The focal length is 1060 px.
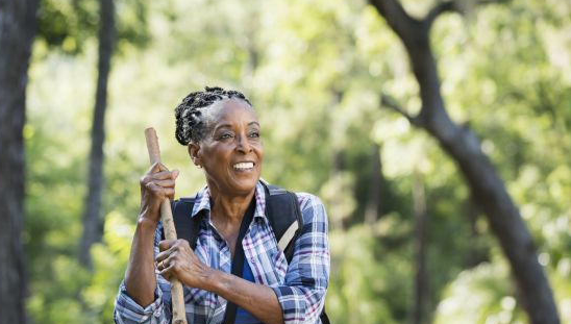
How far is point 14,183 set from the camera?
7703 mm

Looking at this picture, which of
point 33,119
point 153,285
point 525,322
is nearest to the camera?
point 153,285

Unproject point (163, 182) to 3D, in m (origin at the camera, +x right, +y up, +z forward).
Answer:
(-0.38, -0.07, 3.31)

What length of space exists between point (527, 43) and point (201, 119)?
14526 millimetres

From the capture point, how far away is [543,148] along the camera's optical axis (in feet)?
68.6

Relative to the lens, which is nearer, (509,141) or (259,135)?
(259,135)

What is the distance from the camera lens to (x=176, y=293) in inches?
126

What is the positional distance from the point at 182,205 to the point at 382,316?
76.3 ft

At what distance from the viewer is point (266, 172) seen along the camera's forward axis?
25795 millimetres

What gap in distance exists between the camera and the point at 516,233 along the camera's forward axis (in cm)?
1172

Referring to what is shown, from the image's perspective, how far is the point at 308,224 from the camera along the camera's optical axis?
3.41 metres

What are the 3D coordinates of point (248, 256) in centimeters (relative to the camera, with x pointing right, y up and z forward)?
(-12, -30, 337)

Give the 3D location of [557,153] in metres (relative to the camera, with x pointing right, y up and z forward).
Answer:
(5.10, 0.16, 19.88)

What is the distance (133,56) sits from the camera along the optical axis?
946 inches

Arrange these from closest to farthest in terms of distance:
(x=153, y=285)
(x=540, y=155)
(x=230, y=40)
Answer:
(x=153, y=285), (x=540, y=155), (x=230, y=40)

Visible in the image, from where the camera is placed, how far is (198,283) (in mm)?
3135

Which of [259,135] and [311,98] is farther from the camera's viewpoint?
[311,98]

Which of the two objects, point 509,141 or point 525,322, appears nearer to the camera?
point 525,322

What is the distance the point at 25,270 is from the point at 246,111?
499 cm

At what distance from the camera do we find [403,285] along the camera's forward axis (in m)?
28.9

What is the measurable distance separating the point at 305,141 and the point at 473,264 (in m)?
8.80

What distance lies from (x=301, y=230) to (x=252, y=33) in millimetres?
26226

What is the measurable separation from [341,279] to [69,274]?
47.4 feet
